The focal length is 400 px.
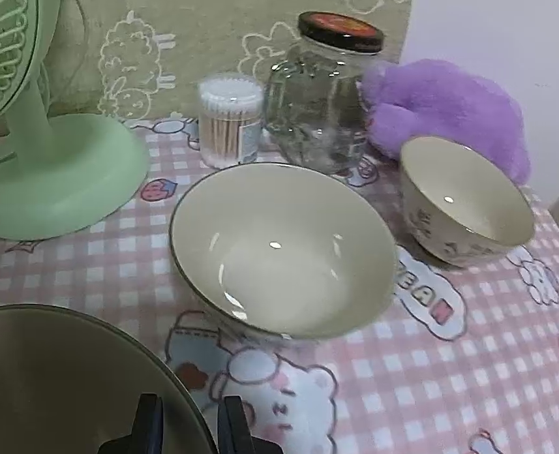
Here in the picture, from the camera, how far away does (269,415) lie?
212mm

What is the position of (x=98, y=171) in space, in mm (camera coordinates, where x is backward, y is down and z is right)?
(-308, -50, -146)

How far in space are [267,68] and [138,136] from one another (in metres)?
0.152

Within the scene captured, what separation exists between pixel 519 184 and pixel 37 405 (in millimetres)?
521

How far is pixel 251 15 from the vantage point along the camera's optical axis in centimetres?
36.0

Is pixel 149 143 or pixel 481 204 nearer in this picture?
pixel 481 204

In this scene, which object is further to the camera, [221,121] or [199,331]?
[221,121]

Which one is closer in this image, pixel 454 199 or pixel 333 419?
pixel 333 419

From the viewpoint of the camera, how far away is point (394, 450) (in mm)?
208

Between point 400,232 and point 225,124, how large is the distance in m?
0.172

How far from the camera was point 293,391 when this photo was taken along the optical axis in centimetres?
22.5

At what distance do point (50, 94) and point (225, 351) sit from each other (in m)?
0.327

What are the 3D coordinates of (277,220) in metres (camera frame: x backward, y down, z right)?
(-0.262, -0.004, -0.001)

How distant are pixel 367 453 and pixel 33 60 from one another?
281 mm

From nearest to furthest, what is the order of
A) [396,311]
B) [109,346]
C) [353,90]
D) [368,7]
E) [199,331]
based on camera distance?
[109,346] < [199,331] < [396,311] < [353,90] < [368,7]

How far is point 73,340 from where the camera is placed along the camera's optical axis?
116mm

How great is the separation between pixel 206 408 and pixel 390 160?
1.044ft

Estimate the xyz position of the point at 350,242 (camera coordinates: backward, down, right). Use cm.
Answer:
(-24.9, 0.9, 4.4)

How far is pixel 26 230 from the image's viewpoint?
0.270 metres

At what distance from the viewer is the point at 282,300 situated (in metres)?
0.256

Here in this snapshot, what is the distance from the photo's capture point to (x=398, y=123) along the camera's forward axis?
0.384 meters

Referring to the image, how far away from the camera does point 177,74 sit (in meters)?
0.390

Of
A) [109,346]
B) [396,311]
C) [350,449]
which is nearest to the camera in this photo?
[109,346]
